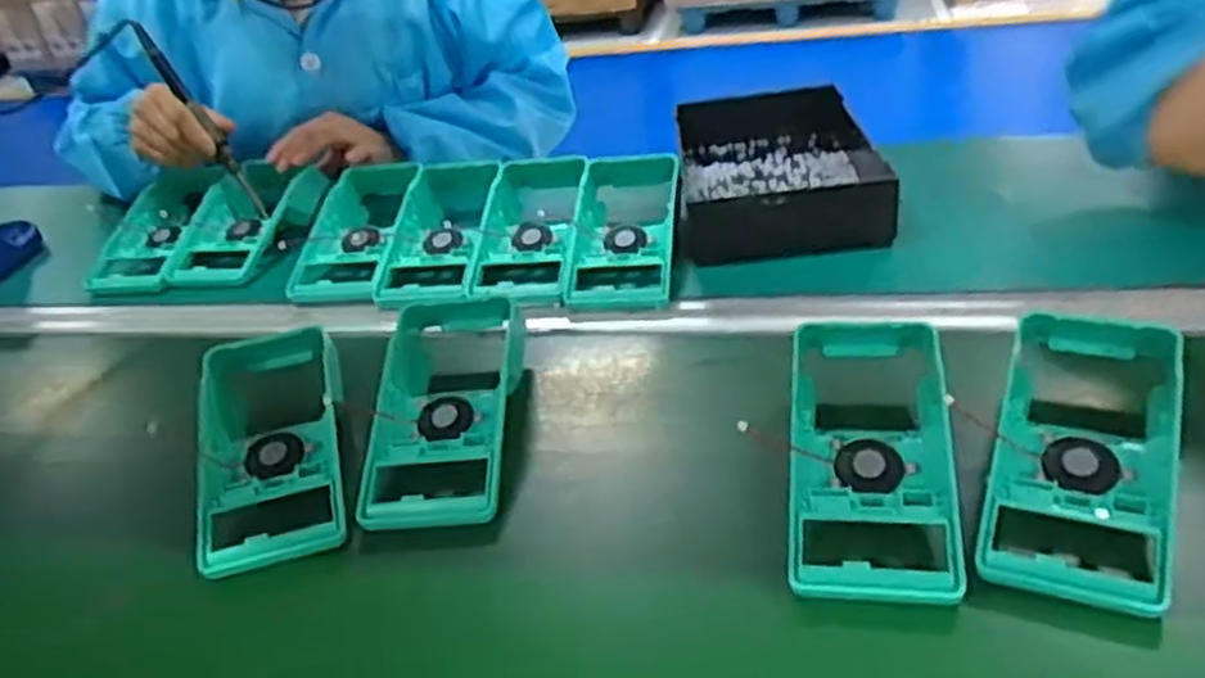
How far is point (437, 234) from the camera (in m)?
0.760
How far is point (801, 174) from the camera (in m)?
0.777
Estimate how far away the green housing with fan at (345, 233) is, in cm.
80.5
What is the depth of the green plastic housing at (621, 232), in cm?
73.8
